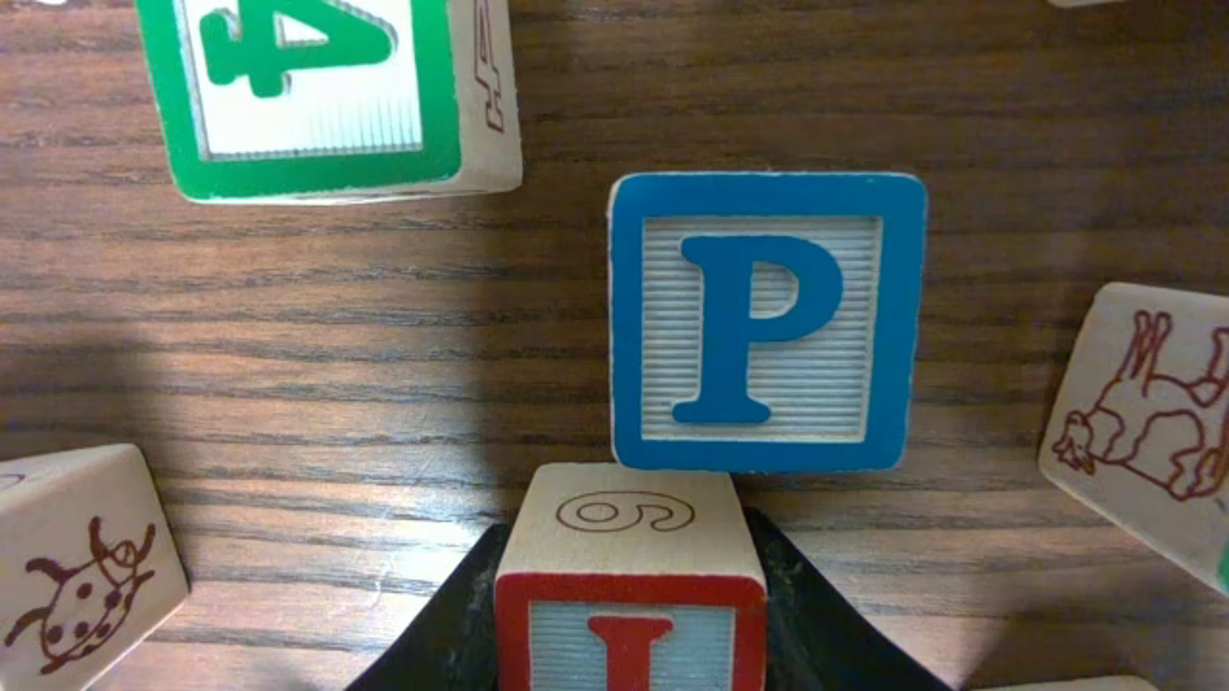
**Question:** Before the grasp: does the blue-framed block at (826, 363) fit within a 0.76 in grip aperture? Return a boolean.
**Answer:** False

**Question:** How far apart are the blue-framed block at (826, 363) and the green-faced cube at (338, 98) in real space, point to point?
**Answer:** Straight line: 2.1 in.

